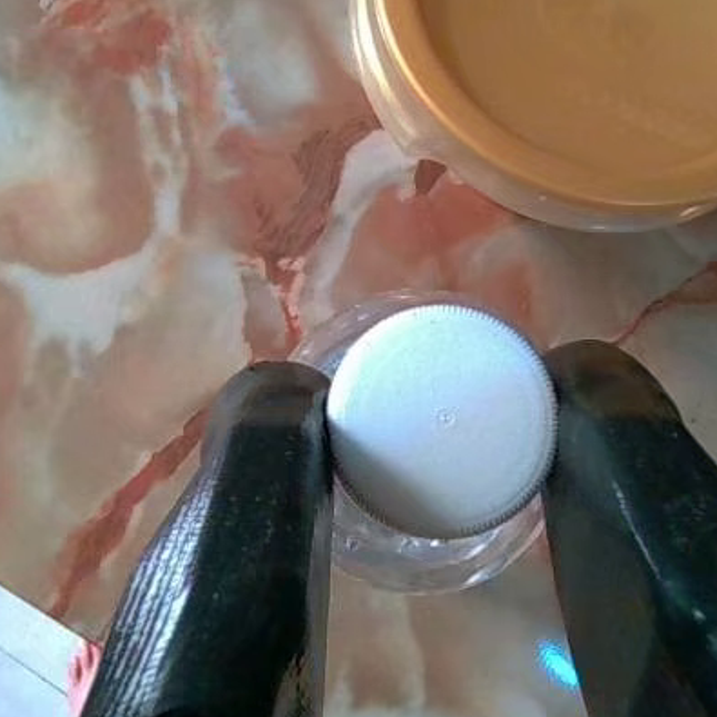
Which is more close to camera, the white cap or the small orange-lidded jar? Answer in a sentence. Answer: It's the white cap.
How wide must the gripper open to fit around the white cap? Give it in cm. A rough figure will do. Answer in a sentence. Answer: My estimate is 3cm.
